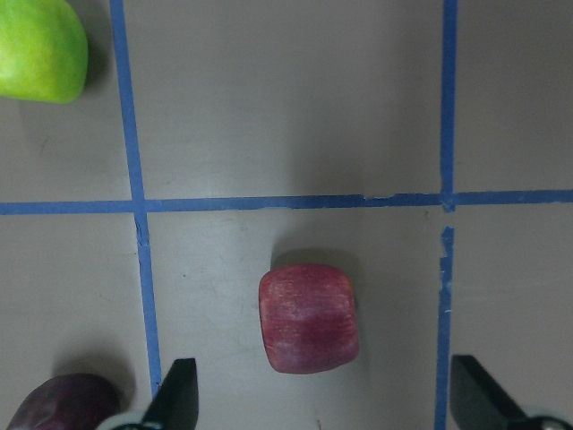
alignment offset from the gripper axis to the green apple @ (42, 33): left 0.164 metres; up 0.158 metres
the green apple @ (42, 33) along-axis offset from the jaw tips: 0.109 metres
gripper tip distance to the red apple @ (307, 313): 0.110 metres
